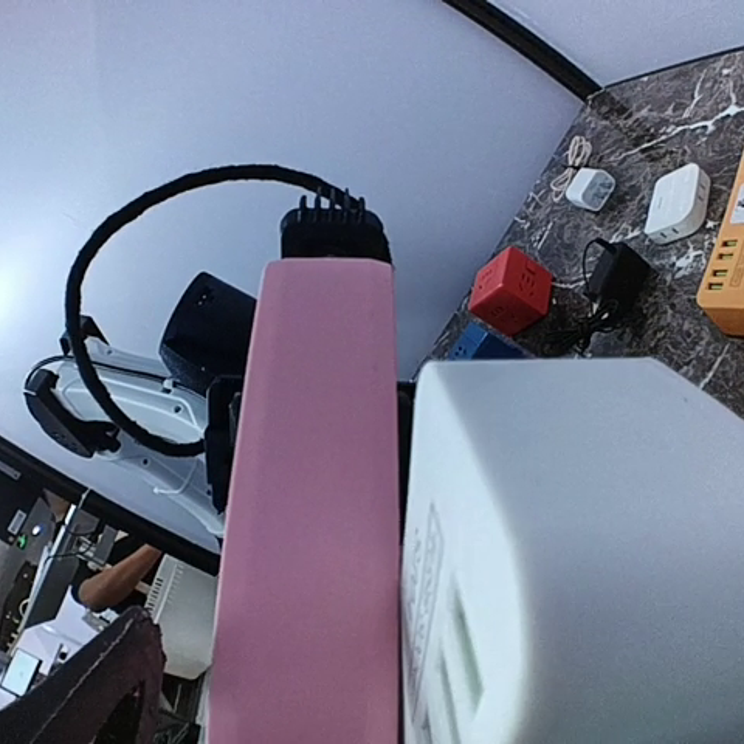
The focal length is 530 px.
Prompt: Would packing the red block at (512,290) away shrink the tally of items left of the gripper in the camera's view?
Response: No.

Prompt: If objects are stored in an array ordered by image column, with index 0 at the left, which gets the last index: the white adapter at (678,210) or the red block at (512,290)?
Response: The white adapter.

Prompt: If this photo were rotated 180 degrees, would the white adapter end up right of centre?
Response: No.

